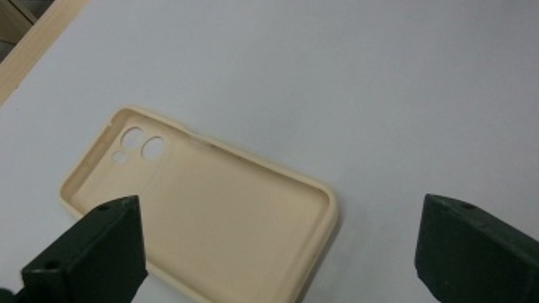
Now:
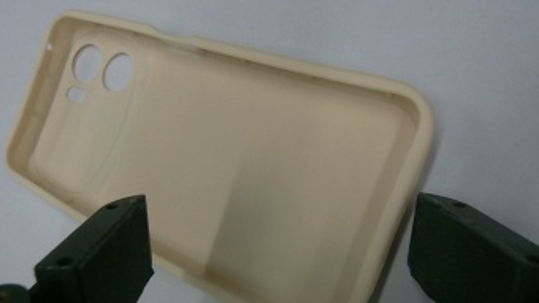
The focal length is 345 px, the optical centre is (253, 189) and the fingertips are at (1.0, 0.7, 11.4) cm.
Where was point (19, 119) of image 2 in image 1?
[76, 167]
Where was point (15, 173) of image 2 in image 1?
[63, 201]
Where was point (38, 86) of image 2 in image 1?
[95, 147]
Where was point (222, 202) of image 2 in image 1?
[206, 240]
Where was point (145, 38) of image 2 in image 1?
[176, 131]
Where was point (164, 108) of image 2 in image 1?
[179, 176]
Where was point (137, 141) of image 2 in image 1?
[155, 194]
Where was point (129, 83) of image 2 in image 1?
[158, 156]
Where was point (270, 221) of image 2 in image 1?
[235, 255]
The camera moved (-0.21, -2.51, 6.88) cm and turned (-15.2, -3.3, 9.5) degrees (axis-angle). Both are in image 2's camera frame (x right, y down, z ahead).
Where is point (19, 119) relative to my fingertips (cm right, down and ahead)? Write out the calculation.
Match in image 1: (76, 167)
Lens distortion: small
With the camera's turn undone = (76, 167) rotated by (15.2, 3.3, -9.5) degrees = (85, 103)
Disparity in x = 85 - 19 = 66 px
Pixels from centre = 85 - 253 = -168 px
Depth = (focal length × move right - pixels from centre × move ahead) / disparity = (345 × (-0.21) - (-168) × 6.88) / 66 = (-72.45 - (-1155.84)) / 66 = 1083.39 / 66 = 16.4 cm
Right of the camera = (x - centre x) × depth / focal length = (19 - 253) × 16.4 / 345 = -11.1 cm
Down from the camera = (y - centre y) × depth / focal length = (119 - 189) × 16.4 / 345 = -3.3 cm
Offset = (right, down, depth) - fingertips = (-11.1, -3.3, 16.4) - (1.0, 0.7, 11.4) = (-12.1, -4.0, 5.0) cm
Would closing now pinch that exact spot? no
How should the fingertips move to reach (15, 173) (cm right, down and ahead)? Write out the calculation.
Match in image 1: (63, 201)
Lens distortion: small
With the camera's turn undone = (63, 201) rotated by (15.2, 3.3, -9.5) degrees = (83, 139)
Disparity in x = 83 - 15 = 68 px
Pixels from centre = 83 - 253 = -170 px
Depth = (focal length × move right - pixels from centre × move ahead) / disparity = (345 × (-0.21) - (-170) × 6.88) / 68 = (-72.45 - (-1169.6)) / 68 = 1097.15 / 68 = 16.1 cm
Right of the camera = (x - centre x) × depth / focal length = (15 - 253) × 16.1 / 345 = -11.1 cm
Down from the camera = (y - centre y) × depth / focal length = (173 - 189) × 16.1 / 345 = -0.7 cm
Offset = (right, down, depth) - fingertips = (-11.1, -0.7, 16.1) - (1.0, 0.7, 11.4) = (-12.1, -1.4, 4.7) cm
Would closing now pinch that exact spot? no
